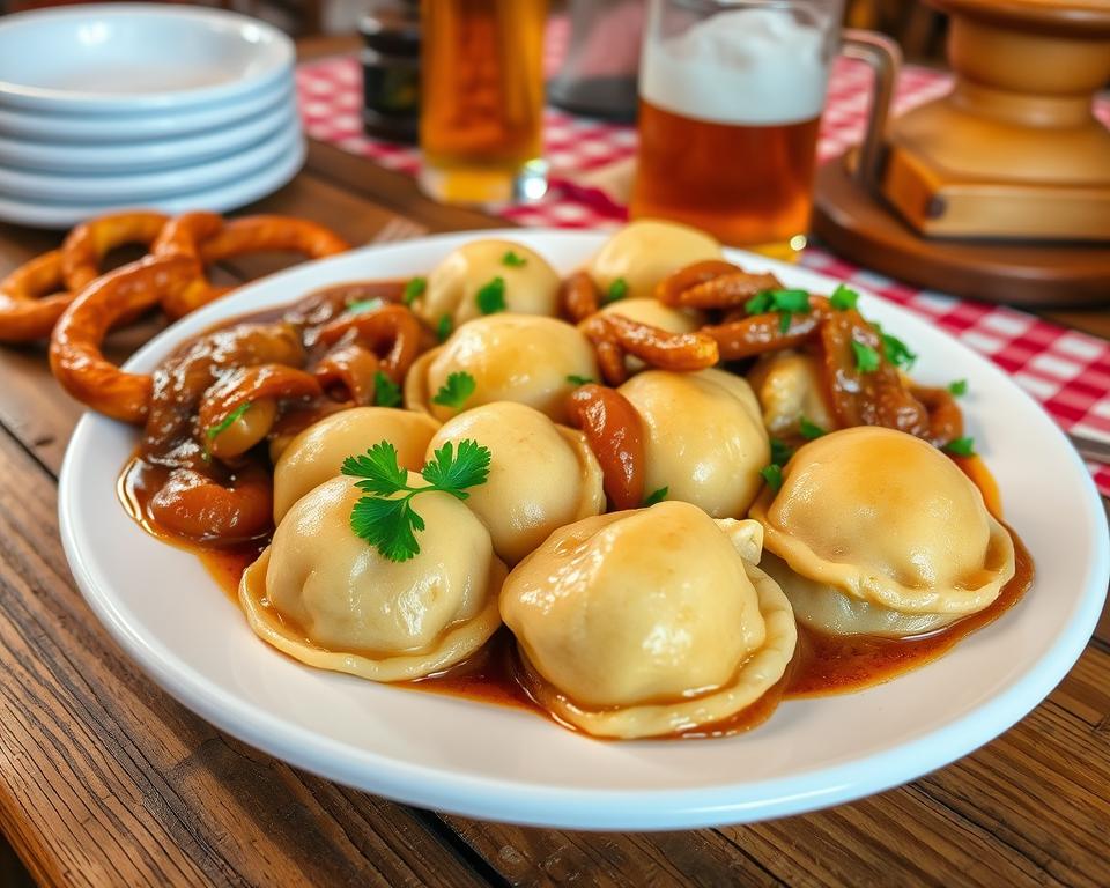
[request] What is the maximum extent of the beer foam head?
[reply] ~0.074m
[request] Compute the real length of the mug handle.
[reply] ~0.073m
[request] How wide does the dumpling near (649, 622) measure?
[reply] ~0.077m
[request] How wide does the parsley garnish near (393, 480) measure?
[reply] ~0.043m
